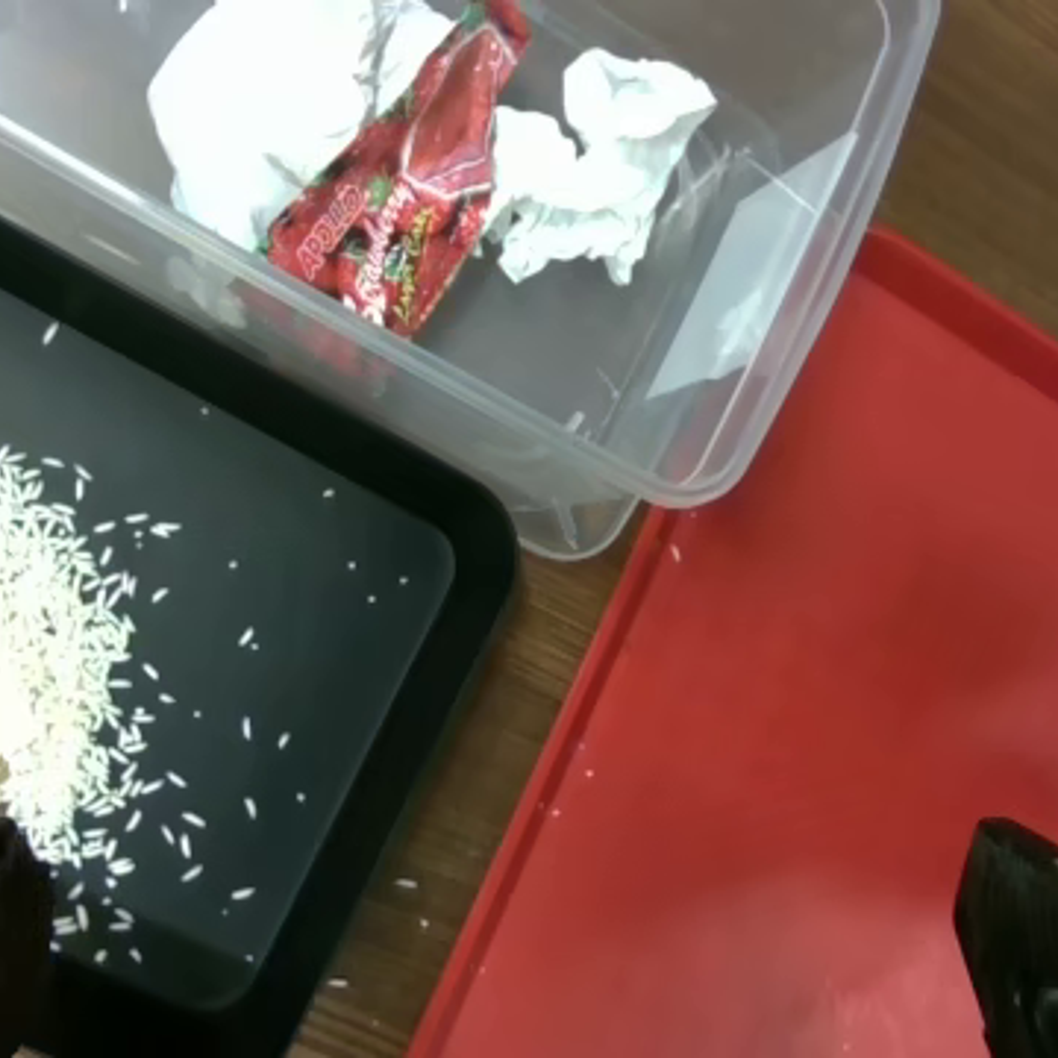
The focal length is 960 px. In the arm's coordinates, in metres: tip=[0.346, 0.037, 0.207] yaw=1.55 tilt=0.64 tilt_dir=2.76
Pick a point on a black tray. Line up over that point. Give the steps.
Black tray: at (342, 548)
Spot straight below the gripper: (325, 723)
Error right in the picture ≈ 0.004 m
Error up in the picture ≈ 0.055 m
Picture right, in the arm's axes = (cos(yaw), sin(yaw)) = (cos(1.55), sin(1.55)) = (0.021, 1.000)
Picture up, in the arm's axes = (-sin(yaw), cos(yaw)) = (-1.000, 0.021)
Move = error right · picture right + error up · picture up = 0.004 · (0.021, 1.000) + 0.055 · (-1.000, 0.021) = (-0.055, 0.005) m
Goal = tip + move = (0.346, 0.037) + (-0.055, 0.005) = (0.291, 0.042) m
Length of the move = √((-0.055)² + 0.005²) = 0.055 m
Already lined up (within 0.02 m)? 0.055 ≥ 0.02, so no
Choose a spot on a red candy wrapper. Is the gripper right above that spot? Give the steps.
Red candy wrapper: at (374, 236)
Spot straight below the gripper: (325, 723)
Error right in the picture ≈ 0.008 m
Error up in the picture ≈ 0.151 m
Picture right, in the arm's axes = (cos(yaw), sin(yaw)) = (cos(1.55), sin(1.55)) = (0.021, 1.000)
Picture up, in the arm's axes = (-sin(yaw), cos(yaw)) = (-1.000, 0.021)
Move = error right · picture right + error up · picture up = 0.008 · (0.021, 1.000) + 0.151 · (-1.000, 0.021) = (-0.151, 0.011) m
Goal = tip + move = (0.346, 0.037) + (-0.151, 0.011) = (0.195, 0.048) m
Length of the move = √((-0.151)² + 0.011²) = 0.151 m
Lined up (within 0.02 m)? 0.151 ≥ 0.02, so no
